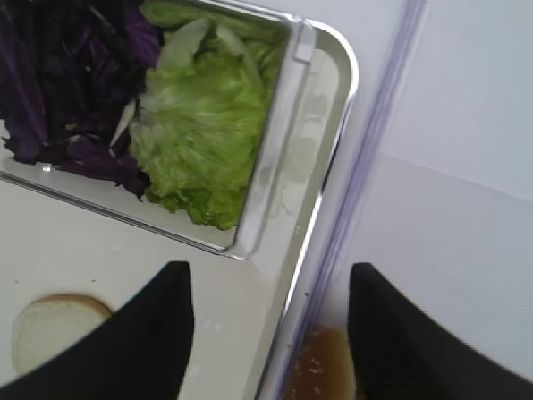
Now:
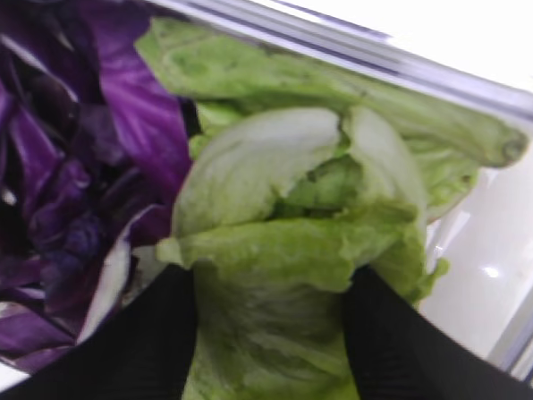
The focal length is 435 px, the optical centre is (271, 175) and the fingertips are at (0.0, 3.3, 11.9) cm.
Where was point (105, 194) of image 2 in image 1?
[126, 75]
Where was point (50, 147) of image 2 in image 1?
[104, 50]
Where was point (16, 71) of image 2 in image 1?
[93, 19]
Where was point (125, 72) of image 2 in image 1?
[135, 23]
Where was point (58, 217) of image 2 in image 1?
[107, 83]
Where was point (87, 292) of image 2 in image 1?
[116, 121]
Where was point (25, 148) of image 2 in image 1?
[94, 51]
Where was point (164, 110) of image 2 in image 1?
[151, 36]
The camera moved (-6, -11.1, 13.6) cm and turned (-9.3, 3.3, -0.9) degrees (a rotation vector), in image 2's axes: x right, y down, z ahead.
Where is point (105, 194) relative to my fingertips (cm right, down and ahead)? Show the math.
Same point in image 1: (126, 75)
Lens distortion: small
Without the rotation = (126, 75) rotated by (9.3, -3.3, 0.9) degrees = (91, -9)
Parallax in y = -9 - 194 = -203 px
Pixels from centre = -9 - 175 = -184 px
Depth = (focal length × move down - pixels from centre × move ahead) / parallax = (435 × (-11.1) - (-184) × 13.6) / (-203) = (-4828.5 - (-2502.4)) / (-203) = -2326.1 / (-203) = 11.5 cm
Right of the camera = (x - centre x) × depth / focal length = (105 - 271) × 11.5 / 435 = -4.4 cm
Down from the camera = (y - centre y) × depth / focal length = (194 - 175) × 11.5 / 435 = 0.5 cm
From the fingertips = (right, down, depth) - fingertips = (-4.4, 0.5, 11.5) - (0.0, 3.3, 11.9) = (-4.4, -2.8, -0.4) cm
Between the fingers? no
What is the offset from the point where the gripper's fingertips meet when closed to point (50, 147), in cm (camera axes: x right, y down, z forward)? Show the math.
Same point in image 1: (104, 50)
Lens distortion: small
Without the rotation = (104, 50) rotated by (9.3, -3.3, 0.9) degrees = (65, -38)
Parallax in y = -38 - 147 = -185 px
Pixels from centre = -38 - 175 = -213 px
Depth = (focal length × move down - pixels from centre × move ahead) / parallax = (435 × (-11.1) - (-213) × 13.6) / (-185) = (-4828.5 - (-2896.8)) / (-185) = -1931.7 / (-185) = 10.4 cm
Right of the camera = (x - centre x) × depth / focal length = (50 - 271) × 10.4 / 435 = -5.3 cm
Down from the camera = (y - centre y) × depth / focal length = (147 - 175) × 10.4 / 435 = -0.7 cm
From the fingertips = (right, down, depth) - fingertips = (-5.3, -0.7, 10.4) - (0.0, 3.3, 11.9) = (-5.3, -4.0, -1.5) cm
Between the fingers? no
